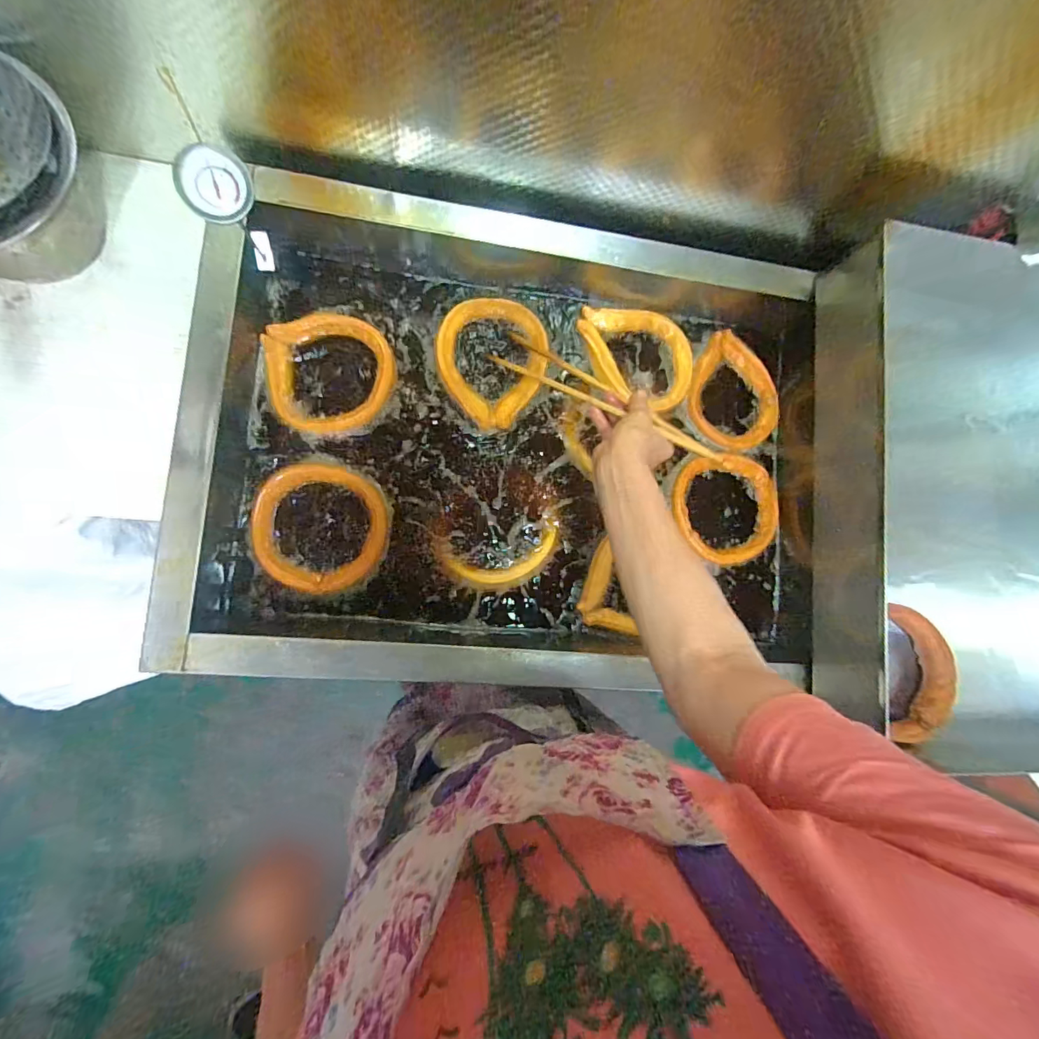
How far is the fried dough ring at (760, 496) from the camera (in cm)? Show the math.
Edge pixels: (724, 452), (724, 567)
True size ≈ 16.5 cm
Apparent size = 567 − 452 = 115 px
Focal length ≈ 460 px
Depth = focal length × true size ÷ apparent size = 460 × 16.5 ÷ 115 = 66.0 cm
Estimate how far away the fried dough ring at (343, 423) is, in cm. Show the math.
Edge pixels: (264, 374), (396, 374)
True size ≈ 17.1 cm
Apparent size = 396 − 264 = 132 px
Depth = focal length × true size ÷ apparent size = 460 × 17.1 ÷ 132 = 59.6 cm
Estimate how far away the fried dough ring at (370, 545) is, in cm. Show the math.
Edge pixels: (249, 528), (391, 528)
True size ≈ 17.9 cm
Apparent size = 391 − 249 = 142 px
Depth = focal length × true size ÷ apparent size = 460 × 17.9 ÷ 142 = 58.0 cm
